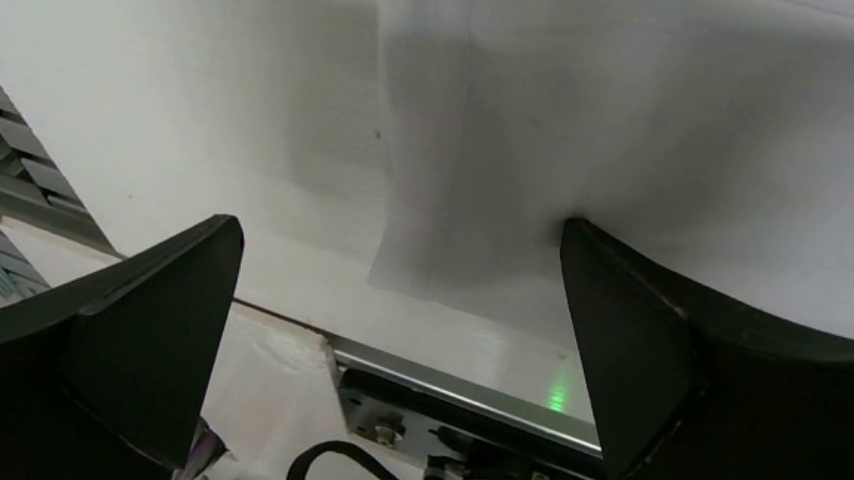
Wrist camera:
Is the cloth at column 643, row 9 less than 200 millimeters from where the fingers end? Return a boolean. True
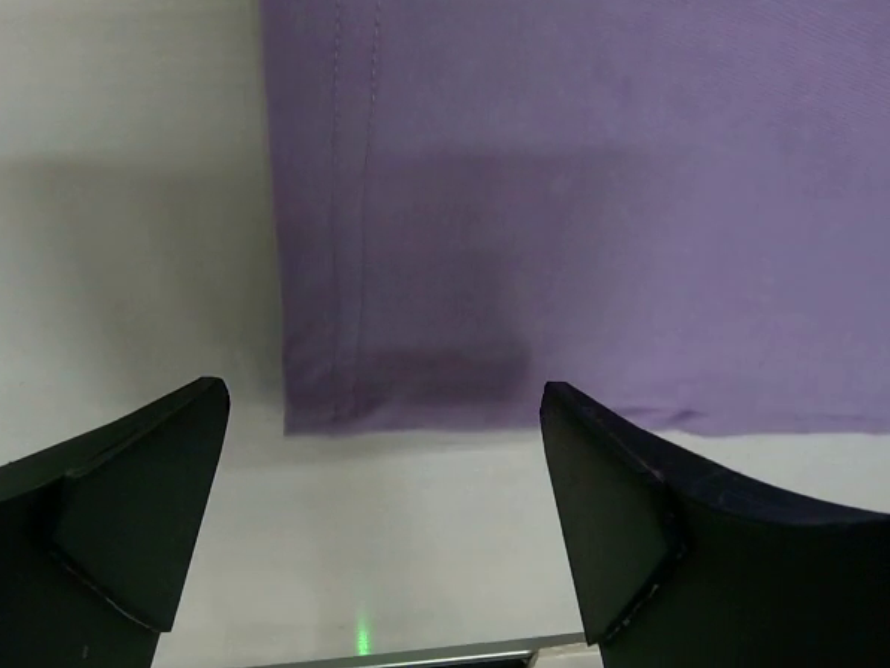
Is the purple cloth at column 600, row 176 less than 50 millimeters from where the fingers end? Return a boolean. False
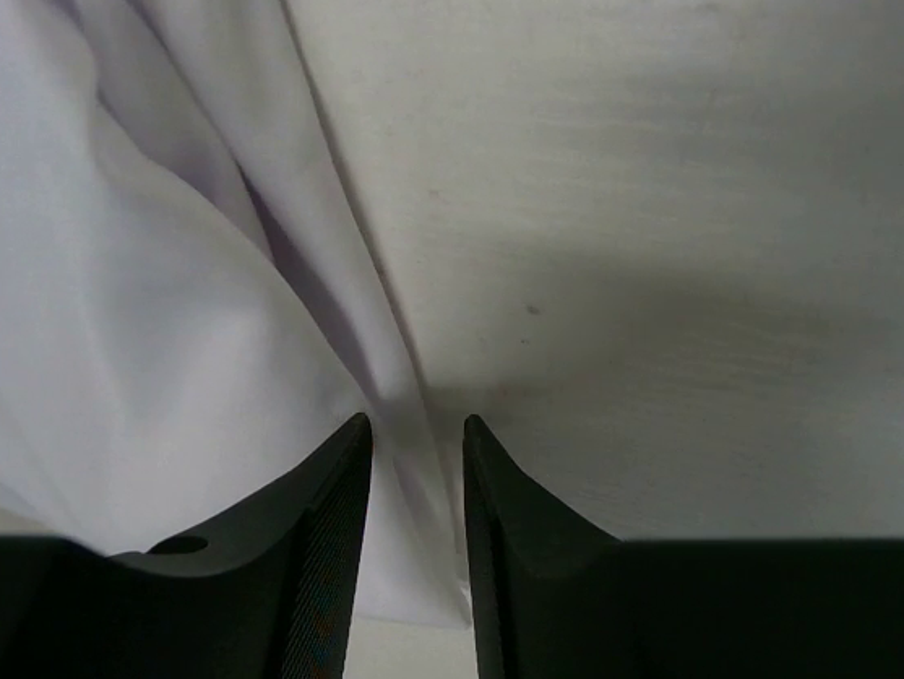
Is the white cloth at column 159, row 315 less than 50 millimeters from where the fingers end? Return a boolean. False
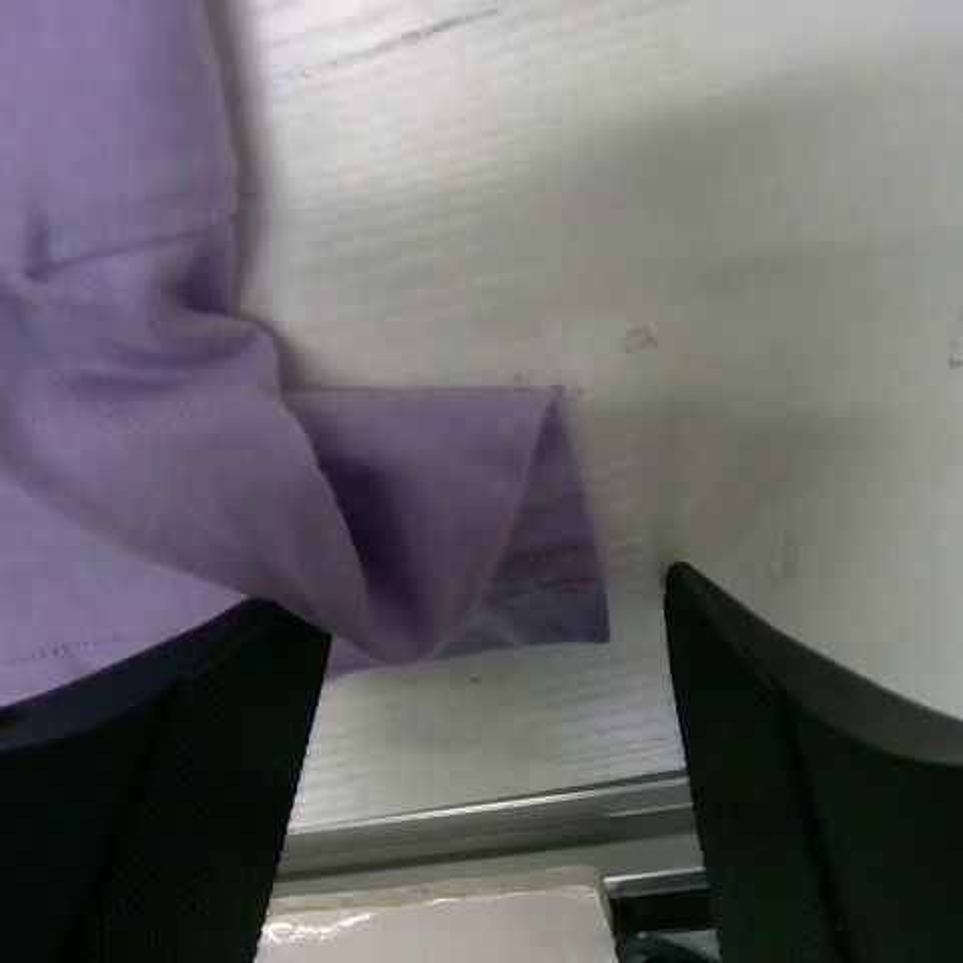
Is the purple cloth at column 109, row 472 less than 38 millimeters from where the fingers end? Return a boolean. False
